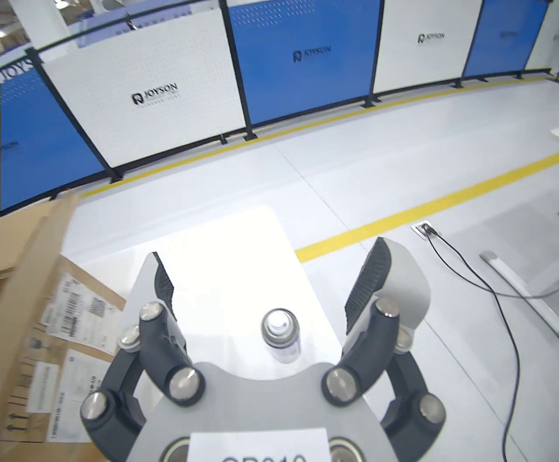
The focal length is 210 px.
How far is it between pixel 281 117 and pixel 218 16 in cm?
99.5

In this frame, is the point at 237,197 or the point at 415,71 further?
the point at 415,71

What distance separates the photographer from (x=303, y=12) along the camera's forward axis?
1.66 metres

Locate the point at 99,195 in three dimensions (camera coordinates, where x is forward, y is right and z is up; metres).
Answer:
(1.924, -1.656, 0.322)

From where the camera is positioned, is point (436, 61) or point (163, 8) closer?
point (163, 8)

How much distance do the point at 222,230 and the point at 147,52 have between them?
2.02m

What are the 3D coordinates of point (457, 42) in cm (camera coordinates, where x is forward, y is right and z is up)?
(214.3, 209.4, 215.7)

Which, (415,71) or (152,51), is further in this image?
(415,71)

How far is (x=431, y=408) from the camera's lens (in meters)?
0.06

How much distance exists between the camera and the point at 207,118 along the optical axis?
6.752ft

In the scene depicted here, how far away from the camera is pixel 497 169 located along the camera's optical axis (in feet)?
4.45

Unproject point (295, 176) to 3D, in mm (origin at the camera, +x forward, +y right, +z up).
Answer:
(1639, 148, 404)

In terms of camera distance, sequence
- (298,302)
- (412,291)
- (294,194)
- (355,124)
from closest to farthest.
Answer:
(412,291) → (298,302) → (294,194) → (355,124)

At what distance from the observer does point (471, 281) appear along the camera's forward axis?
34.47 inches

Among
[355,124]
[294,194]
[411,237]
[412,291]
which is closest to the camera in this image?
[412,291]

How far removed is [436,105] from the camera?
6.959 feet

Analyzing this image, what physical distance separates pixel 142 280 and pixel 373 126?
237.6cm

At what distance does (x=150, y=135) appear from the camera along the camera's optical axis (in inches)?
78.86

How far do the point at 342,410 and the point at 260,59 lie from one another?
2382 mm

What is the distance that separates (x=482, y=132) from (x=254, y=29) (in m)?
2.13

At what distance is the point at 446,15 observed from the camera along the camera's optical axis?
1914mm

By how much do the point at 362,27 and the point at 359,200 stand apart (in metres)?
1.83

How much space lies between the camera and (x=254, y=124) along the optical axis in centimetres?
221.4
